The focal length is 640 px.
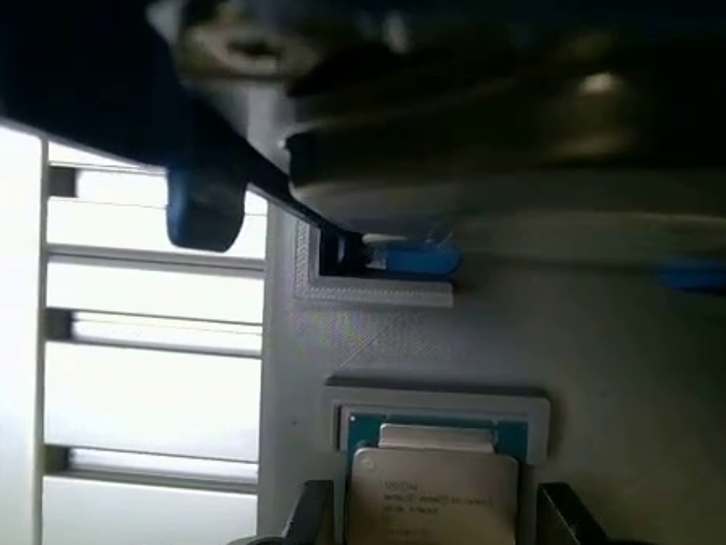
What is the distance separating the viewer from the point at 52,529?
0.591 ft

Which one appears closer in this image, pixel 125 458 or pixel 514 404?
pixel 514 404

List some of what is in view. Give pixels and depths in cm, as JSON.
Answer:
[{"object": "grey holder", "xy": [402, 349], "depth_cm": 16.4}]

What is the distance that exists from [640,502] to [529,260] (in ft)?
0.234

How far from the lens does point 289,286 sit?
166 millimetres

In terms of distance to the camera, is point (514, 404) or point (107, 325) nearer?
point (514, 404)

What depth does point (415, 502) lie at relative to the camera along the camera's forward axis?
0.151 metres

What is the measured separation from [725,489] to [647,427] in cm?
2.7

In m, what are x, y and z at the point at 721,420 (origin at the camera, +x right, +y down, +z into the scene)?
(0.094, 0.039, 0.161)

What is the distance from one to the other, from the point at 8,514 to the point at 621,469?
0.564 feet

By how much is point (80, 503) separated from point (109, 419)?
1.04 inches

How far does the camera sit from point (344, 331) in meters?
0.165

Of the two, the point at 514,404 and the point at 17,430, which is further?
the point at 17,430

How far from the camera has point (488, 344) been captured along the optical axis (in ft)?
0.536

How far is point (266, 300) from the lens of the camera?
6.58 inches

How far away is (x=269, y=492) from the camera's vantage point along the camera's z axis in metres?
0.168

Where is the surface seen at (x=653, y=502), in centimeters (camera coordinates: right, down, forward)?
(7.7, 6.1, 16.3)

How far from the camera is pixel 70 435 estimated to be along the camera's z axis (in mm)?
180
